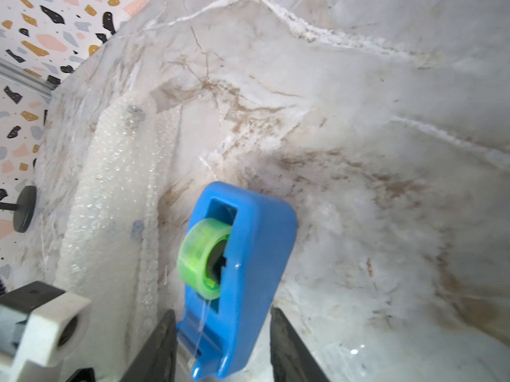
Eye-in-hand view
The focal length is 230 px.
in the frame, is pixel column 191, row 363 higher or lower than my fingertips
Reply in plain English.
Pixel column 191, row 363 is lower in the frame.

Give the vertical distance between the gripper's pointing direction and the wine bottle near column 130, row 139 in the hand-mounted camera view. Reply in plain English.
Roughly 2.9 cm up.

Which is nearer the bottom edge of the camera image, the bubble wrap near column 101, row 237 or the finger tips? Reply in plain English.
The finger tips are closer to the bottom edge than the bubble wrap near column 101, row 237.

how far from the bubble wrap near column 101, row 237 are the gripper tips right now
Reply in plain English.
It measures 17.5 cm.

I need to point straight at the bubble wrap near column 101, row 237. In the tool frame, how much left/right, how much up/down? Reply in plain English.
Shift 12.2 cm left and 4.8 cm down.

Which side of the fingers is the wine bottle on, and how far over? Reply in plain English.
10.0 cm left or so.

